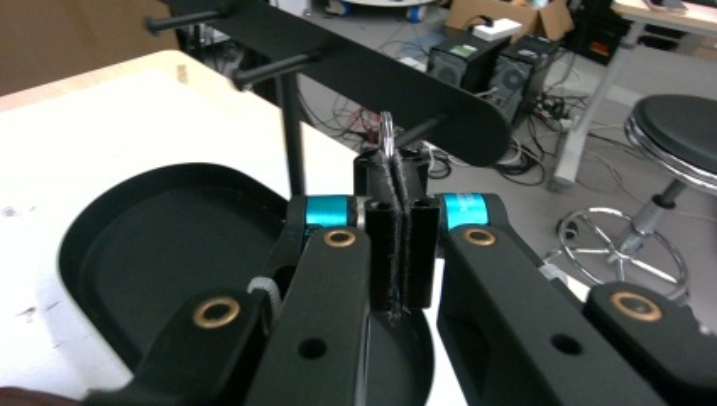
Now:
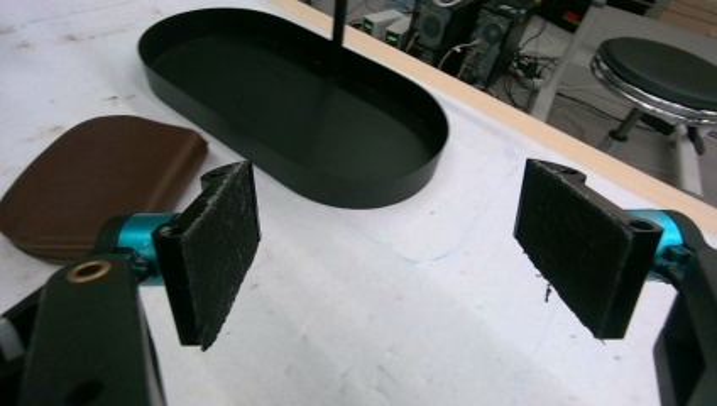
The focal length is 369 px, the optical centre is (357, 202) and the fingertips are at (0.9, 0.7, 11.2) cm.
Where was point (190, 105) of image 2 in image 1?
[110, 331]
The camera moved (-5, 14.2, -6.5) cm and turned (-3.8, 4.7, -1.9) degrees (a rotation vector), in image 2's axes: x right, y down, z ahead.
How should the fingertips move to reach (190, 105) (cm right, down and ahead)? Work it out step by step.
In image 1: (110, 331)
Lens distortion: small
Corrected for the turn = (110, 331) rotated by (3.8, -4.7, 1.9) degrees = (65, 302)
Shift in y = 302 - 105 = 197 px
Pixels from centre = 302 - 202 = 100 px
Depth = (focal length · move down - pixels from centre · move ahead) / shift = (369 · 14.2 - 100 · (-6.5)) / 197 = (5239.8 - (-650)) / 197 = 5889.8 / 197 = 29.9 cm
Right of the camera ≈ -13.7 cm
Down from the camera ≈ -7.9 cm
From the fingertips = (right, down, depth) - fingertips = (-13.7, -7.9, 29.9) - (0.9, 0.7, 11.2) = (-14.6, -8.6, 18.7) cm
Would the fingertips close on that exact spot? no
